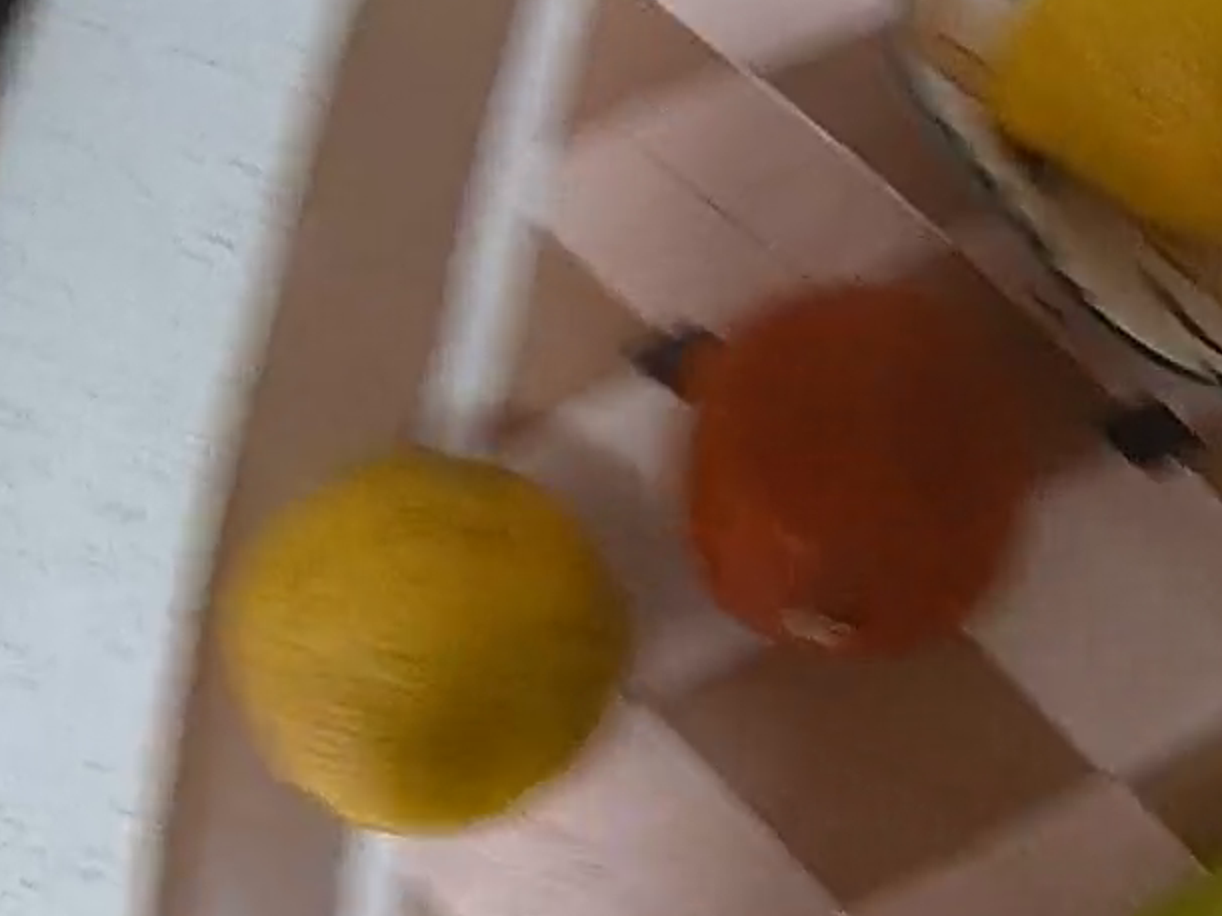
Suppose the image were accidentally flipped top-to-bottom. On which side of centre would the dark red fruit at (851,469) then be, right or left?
Right
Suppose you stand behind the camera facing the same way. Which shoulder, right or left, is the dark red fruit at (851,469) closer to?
Right
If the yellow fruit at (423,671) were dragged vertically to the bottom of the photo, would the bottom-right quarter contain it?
No
